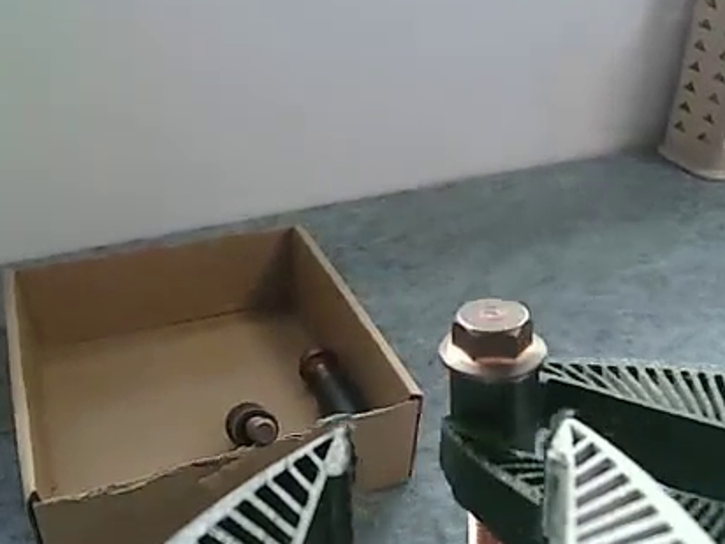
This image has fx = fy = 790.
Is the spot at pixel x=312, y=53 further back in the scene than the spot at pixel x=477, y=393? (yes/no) Yes.
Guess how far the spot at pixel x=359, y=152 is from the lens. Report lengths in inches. Roughly 22.1 inches.
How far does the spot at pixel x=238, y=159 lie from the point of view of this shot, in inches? Roughly 20.7 inches.
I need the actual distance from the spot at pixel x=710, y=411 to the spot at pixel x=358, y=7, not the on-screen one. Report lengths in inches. Roughly 15.9 inches.
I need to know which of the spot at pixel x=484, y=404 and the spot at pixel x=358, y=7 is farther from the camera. The spot at pixel x=358, y=7.
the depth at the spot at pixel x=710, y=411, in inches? Roughly 6.3 inches.
